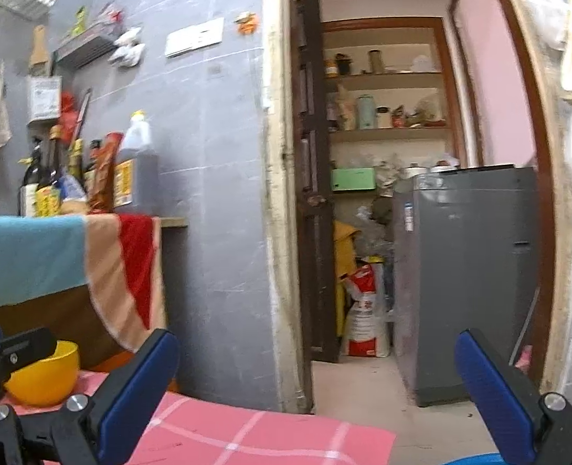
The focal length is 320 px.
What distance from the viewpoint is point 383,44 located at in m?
1.872

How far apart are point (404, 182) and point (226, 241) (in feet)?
2.323

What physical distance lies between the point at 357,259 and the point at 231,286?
1.020 metres

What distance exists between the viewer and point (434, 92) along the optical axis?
180.6cm

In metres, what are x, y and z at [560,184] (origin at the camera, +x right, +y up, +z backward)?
(0.642, 0.121, -0.552)

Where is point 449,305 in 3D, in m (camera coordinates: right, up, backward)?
(0.532, -0.238, -0.941)

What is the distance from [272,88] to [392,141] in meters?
1.371

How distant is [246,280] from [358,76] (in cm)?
161.8

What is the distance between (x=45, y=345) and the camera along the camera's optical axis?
14.5cm

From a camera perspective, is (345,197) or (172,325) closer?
(172,325)

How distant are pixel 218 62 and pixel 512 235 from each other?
1043 mm

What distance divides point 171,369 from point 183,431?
0.265 metres

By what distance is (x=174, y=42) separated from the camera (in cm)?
75.6

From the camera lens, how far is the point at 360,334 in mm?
1515

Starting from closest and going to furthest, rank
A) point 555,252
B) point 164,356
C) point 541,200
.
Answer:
point 164,356, point 555,252, point 541,200

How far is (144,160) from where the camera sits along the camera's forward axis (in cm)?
61.4

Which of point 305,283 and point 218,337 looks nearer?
point 218,337

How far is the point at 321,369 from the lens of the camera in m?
1.425

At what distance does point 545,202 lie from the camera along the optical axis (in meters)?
0.623

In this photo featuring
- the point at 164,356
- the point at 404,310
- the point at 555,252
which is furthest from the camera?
the point at 404,310

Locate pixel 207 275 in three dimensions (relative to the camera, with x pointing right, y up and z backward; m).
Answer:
(-0.189, -0.101, -0.750)

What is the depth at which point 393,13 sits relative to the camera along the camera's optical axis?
67.23 inches
